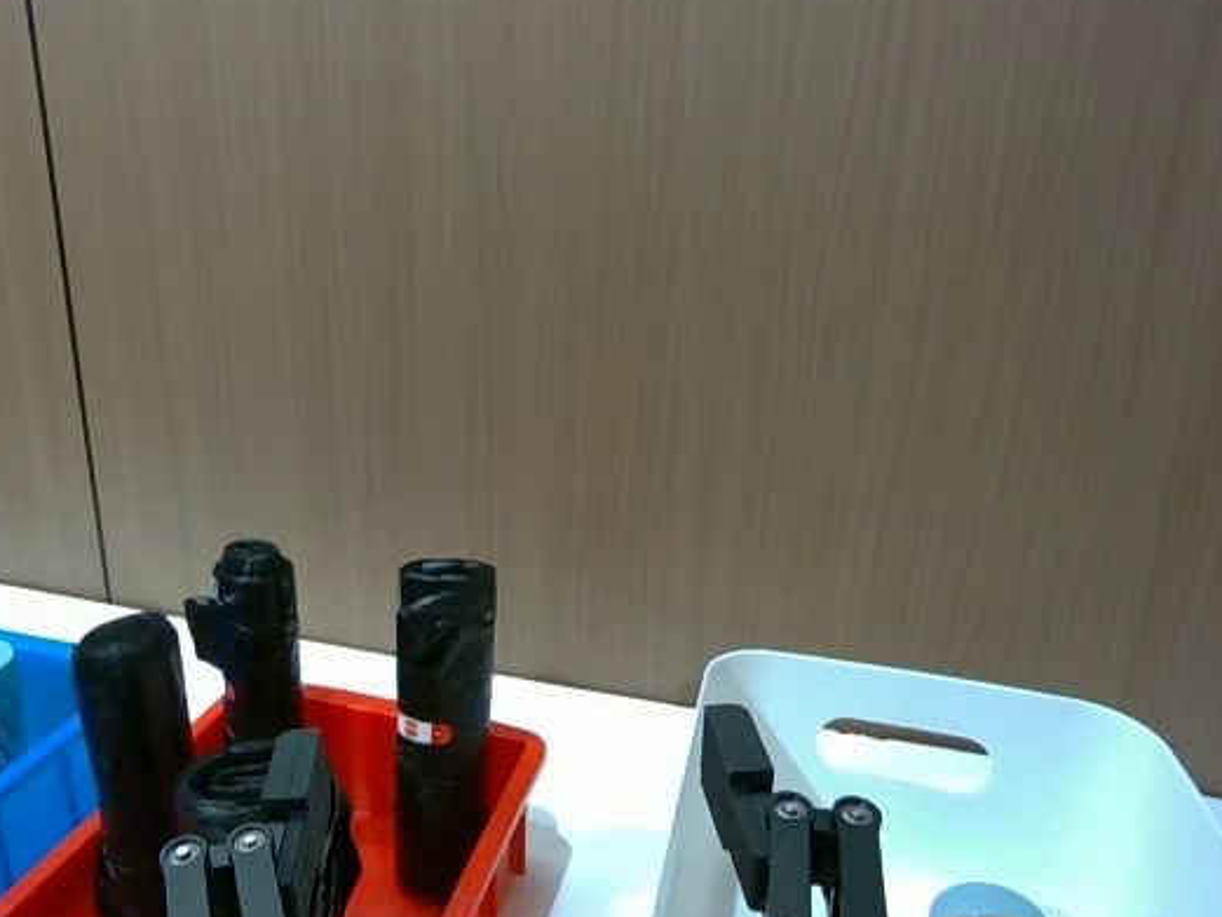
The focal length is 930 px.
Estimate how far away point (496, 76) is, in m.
0.536
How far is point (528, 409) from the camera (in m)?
0.591
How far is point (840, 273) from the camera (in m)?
0.512
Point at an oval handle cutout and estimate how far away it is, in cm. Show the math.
Pixel: (922, 758)
Edges: (817, 737), (989, 771)
Span in the image = sqrt((989 - 817)**2 + (771 - 737)**2) = 175 px
Actual span ~ 8.3 cm
Distance = focal length * actual span / span in the image = 930 * 8.3 / 175 = 44.1 cm
